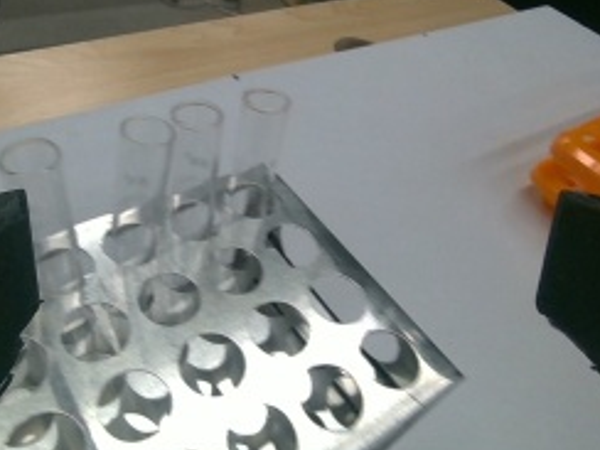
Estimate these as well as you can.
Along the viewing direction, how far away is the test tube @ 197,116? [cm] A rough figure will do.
16 cm from the camera.
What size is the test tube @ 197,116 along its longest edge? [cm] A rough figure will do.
I make the test tube @ 197,116 about 5 cm.
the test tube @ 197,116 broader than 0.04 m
nope
